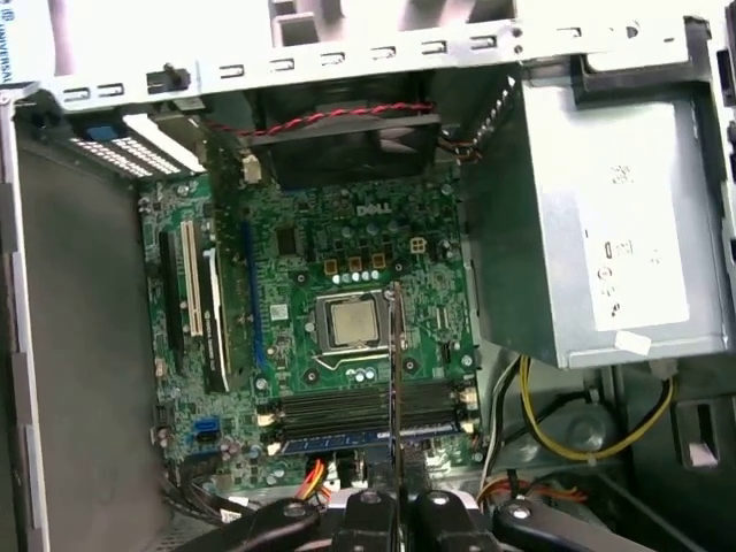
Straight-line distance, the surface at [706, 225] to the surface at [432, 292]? It comes to 0.180m.
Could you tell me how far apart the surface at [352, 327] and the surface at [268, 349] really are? Looks like 0.066m.
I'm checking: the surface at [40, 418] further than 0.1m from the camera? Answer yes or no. yes
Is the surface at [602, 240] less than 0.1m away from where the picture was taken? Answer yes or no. no
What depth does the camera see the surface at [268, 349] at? Approximately 0.346m.
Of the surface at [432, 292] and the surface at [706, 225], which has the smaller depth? The surface at [706, 225] is the nearer one.
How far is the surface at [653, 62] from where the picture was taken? Somewhere near 0.197m.
